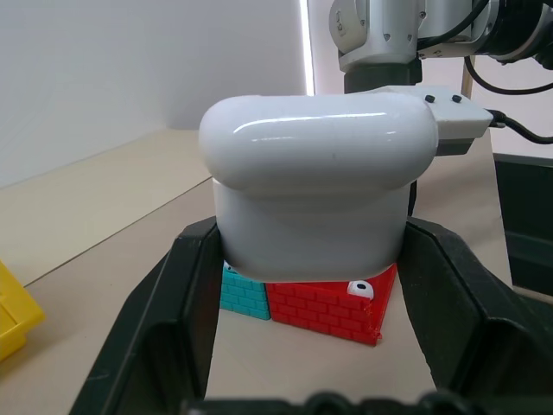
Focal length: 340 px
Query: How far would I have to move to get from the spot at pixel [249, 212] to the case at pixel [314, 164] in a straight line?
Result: That's roughly 2 centimetres.
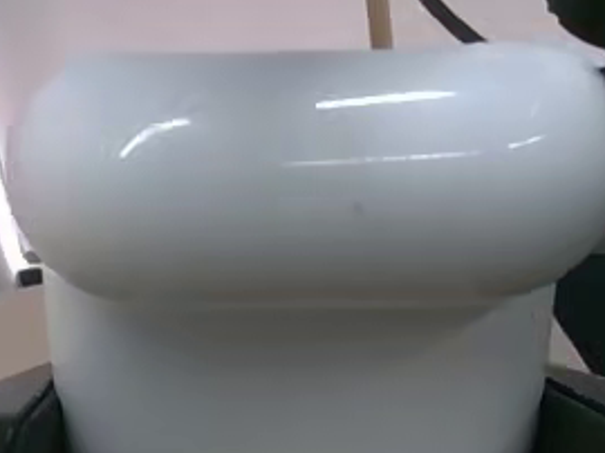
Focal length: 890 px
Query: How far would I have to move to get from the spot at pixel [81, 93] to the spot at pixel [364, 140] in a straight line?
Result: That's roughly 2 centimetres.
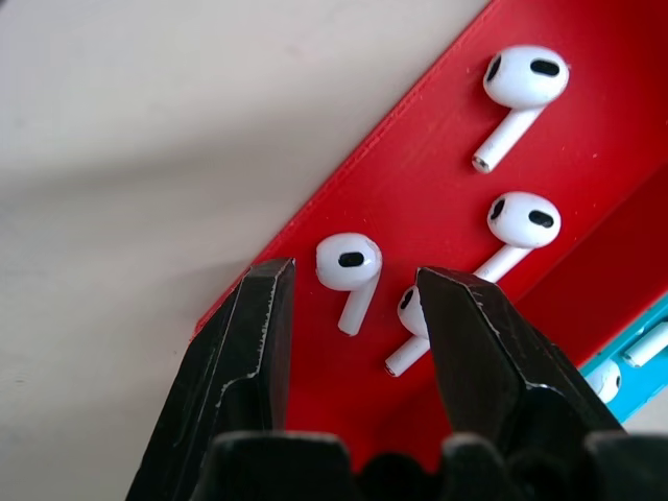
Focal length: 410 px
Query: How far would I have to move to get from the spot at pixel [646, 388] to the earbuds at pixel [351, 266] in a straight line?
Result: That's roughly 13 centimetres.
